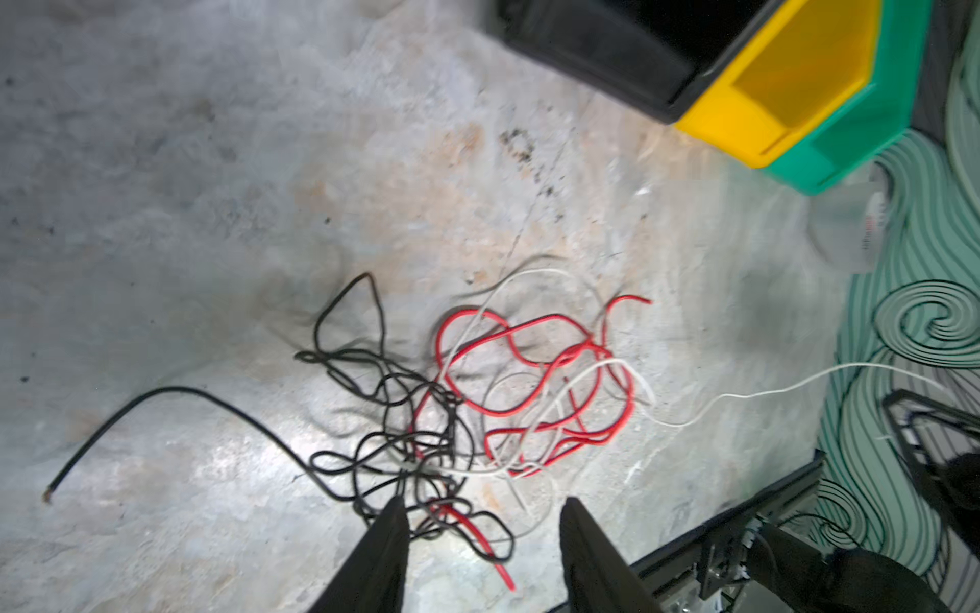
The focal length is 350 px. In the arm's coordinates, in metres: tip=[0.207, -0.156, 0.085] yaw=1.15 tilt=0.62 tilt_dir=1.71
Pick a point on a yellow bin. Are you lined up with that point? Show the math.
Yellow bin: at (804, 65)
Spot straight below the gripper: (389, 406)
Error right in the image ~ 0.278 m
Error up in the image ~ 0.187 m
Image right, in the arm's axes = (cos(yaw), sin(yaw)) = (cos(1.15), sin(1.15)) = (0.408, 0.913)
Image up, in the arm's axes = (-sin(yaw), cos(yaw)) = (-0.913, 0.408)
Move = error right * image right + error up * image up = 0.278 * (0.408, 0.913) + 0.187 * (-0.913, 0.408) = (-0.057, 0.330) m
Target = tip + move = (0.207, -0.156) + (-0.057, 0.330) = (0.150, 0.174) m
Length of the move = sqrt((-0.057)**2 + 0.330**2) = 0.335 m
Lined up (within 0.02 m)? 0.335 >= 0.02, so no
